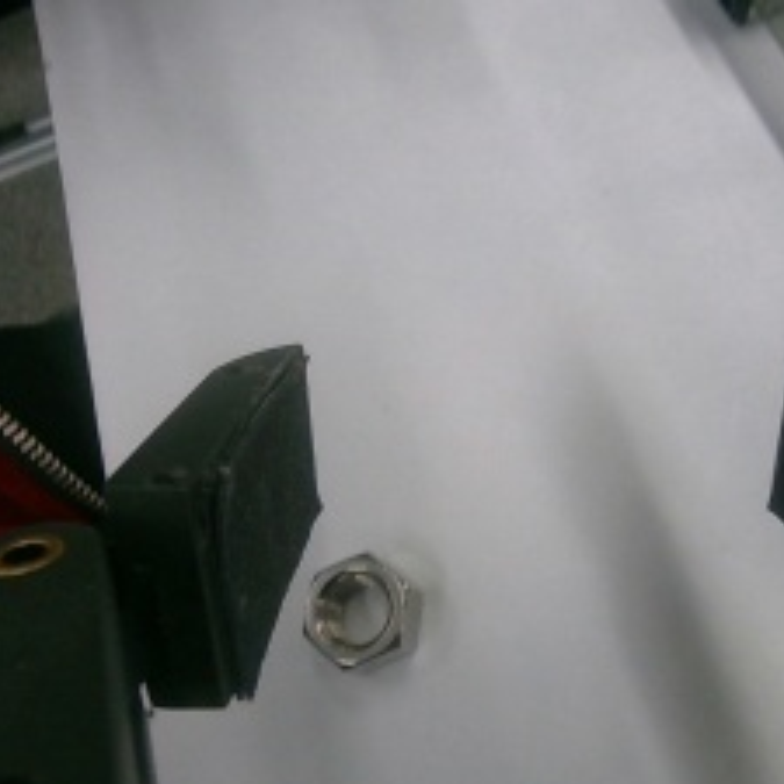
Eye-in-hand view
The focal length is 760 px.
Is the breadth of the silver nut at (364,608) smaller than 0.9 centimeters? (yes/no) No.
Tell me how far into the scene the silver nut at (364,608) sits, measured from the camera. 15.8 centimeters.
